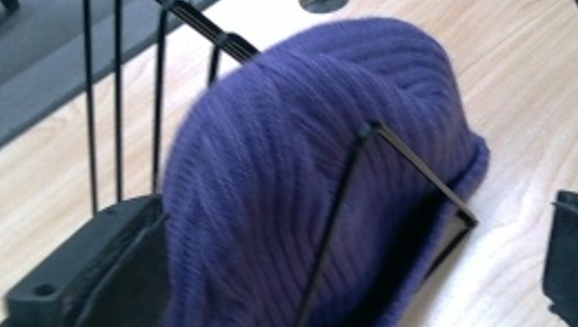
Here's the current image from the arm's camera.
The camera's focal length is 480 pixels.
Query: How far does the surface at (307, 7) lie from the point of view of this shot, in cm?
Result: 46.7 cm.
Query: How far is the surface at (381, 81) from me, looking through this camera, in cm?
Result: It's roughly 16.2 cm from the lens.
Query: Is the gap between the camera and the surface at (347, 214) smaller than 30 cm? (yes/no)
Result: yes
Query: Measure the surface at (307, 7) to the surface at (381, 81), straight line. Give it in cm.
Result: About 32.8 cm.
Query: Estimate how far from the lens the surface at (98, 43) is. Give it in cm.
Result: Somewhere near 150.7 cm.
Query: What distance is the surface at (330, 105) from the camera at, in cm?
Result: It's roughly 14.9 cm from the lens.
